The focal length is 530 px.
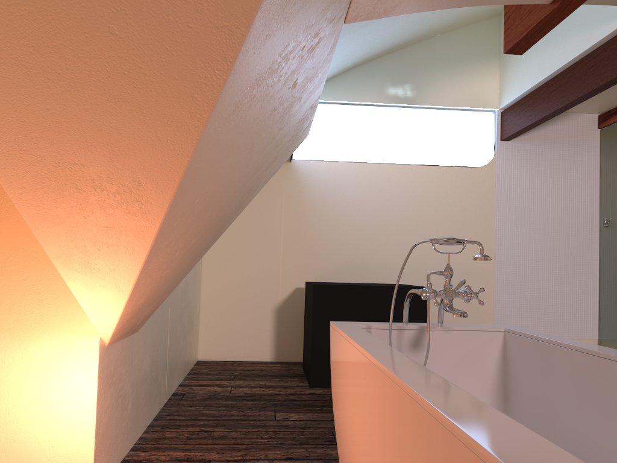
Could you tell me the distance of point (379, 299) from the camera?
13.1 feet

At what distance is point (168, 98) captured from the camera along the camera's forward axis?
1.01 meters

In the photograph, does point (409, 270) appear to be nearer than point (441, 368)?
No

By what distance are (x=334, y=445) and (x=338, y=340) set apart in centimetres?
92

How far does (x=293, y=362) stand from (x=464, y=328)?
9.95ft

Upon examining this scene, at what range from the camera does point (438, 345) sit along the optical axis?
7.17 ft

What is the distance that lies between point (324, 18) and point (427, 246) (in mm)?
4106

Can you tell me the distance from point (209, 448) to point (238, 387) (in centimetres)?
131

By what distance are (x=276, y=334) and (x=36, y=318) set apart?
10.5ft

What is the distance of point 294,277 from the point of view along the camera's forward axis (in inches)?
200

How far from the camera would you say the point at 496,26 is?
540 centimetres

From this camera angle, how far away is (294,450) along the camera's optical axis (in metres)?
2.61

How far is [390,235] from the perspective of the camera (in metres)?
5.16

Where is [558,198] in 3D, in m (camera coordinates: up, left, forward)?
(0.54, -2.49, 5.30)

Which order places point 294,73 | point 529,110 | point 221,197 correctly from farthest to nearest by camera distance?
point 529,110 > point 221,197 > point 294,73

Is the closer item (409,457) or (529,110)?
(409,457)

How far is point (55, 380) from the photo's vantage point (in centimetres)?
198

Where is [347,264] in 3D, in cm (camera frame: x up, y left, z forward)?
(-11, -37, 511)

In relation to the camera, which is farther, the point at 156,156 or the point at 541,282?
the point at 541,282

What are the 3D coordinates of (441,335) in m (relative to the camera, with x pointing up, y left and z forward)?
(-0.34, -0.55, 2.19)

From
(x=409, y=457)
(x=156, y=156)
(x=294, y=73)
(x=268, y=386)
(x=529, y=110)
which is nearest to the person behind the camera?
(x=409, y=457)

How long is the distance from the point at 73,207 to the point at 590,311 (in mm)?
5260

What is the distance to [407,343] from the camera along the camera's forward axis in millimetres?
2176
